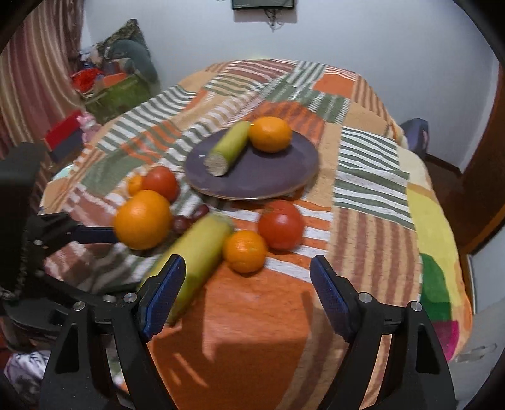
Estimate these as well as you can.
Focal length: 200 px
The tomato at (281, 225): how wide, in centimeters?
4.0cm

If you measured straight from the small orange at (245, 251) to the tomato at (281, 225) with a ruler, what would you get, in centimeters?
3.7cm

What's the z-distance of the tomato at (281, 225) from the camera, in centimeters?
16.4cm

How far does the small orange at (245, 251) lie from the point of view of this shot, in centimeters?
15.8cm

